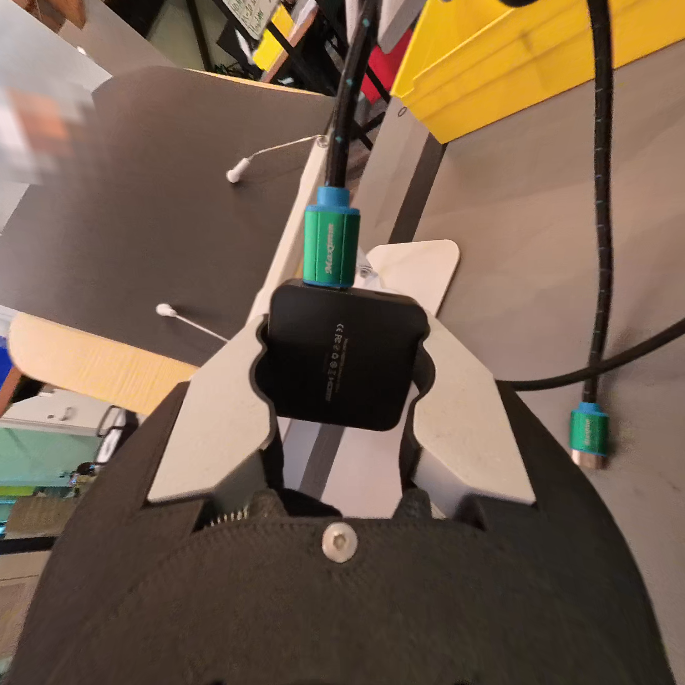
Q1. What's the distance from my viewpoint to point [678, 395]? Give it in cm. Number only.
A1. 17.5

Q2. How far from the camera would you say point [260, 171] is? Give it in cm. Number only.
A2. 27.1

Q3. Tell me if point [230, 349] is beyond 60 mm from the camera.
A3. yes

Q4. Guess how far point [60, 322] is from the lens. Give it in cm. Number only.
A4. 25.2

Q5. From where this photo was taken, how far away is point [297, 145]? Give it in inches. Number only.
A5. 10.8

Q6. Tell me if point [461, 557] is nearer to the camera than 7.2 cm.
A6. yes

